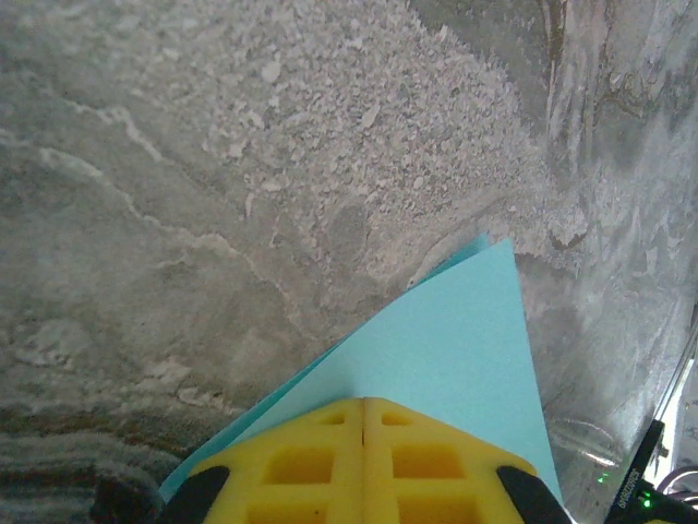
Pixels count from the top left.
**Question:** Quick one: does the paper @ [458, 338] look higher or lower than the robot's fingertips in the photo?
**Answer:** The paper @ [458, 338] is higher in the photo.

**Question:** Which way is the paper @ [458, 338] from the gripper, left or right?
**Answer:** Right, I think.

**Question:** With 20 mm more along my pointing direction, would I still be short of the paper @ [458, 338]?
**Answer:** yep

